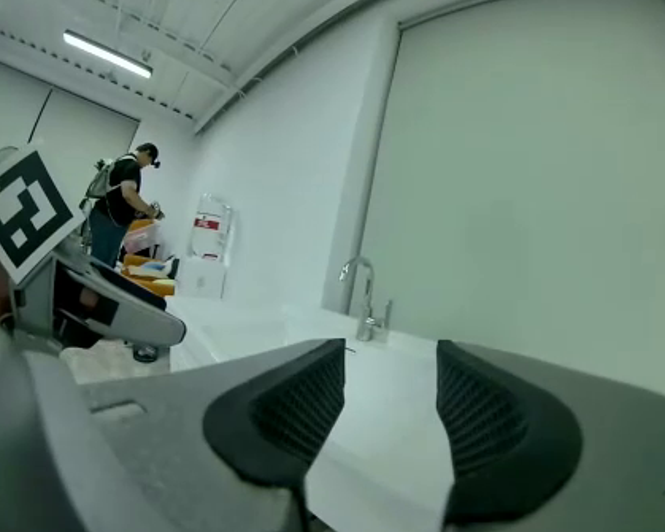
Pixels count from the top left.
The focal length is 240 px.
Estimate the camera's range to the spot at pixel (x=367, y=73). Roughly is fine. As far as I can tell, the spot at pixel (x=367, y=73) is 0.93 m from the camera.
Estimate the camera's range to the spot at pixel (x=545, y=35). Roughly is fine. As far as I can tell, the spot at pixel (x=545, y=35) is 0.44 m from the camera.
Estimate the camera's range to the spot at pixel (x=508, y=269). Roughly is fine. As far as I can tell, the spot at pixel (x=508, y=269) is 0.60 m from the camera.
